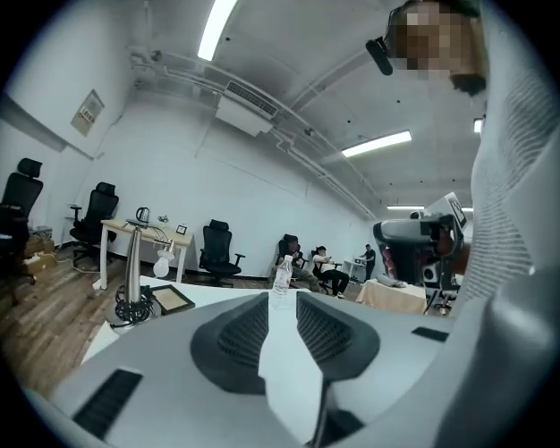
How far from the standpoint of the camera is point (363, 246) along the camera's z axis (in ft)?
18.072

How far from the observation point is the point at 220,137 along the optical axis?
2.248m

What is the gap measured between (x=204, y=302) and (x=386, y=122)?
364.0cm

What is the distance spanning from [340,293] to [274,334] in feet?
9.866

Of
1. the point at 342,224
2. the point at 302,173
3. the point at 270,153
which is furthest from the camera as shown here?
the point at 342,224

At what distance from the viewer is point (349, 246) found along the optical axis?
475.9cm

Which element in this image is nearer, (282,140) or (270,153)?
(282,140)

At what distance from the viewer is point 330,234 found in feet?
13.281

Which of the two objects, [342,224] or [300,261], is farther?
[342,224]

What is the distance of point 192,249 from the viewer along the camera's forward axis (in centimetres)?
212.3

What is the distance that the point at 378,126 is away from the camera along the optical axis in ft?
6.753

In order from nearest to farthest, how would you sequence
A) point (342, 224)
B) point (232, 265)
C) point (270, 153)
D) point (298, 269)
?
point (232, 265) → point (298, 269) → point (270, 153) → point (342, 224)

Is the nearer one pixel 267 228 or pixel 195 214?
pixel 195 214

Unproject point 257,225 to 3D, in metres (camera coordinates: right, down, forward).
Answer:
(-0.473, 0.037, 2.773)

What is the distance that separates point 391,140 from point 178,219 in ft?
11.846

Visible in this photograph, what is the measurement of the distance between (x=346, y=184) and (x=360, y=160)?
967 mm

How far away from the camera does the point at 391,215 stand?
4.581 metres

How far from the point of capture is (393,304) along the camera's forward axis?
1.172 m

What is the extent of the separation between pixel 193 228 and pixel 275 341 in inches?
92.52

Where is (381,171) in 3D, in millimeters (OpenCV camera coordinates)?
(3069, -1612, 3379)

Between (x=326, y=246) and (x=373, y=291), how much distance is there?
8.385 ft

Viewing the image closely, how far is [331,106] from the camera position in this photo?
2040 millimetres

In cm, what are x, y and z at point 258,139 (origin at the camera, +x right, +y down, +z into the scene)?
(-48.3, -185.4, 268.1)
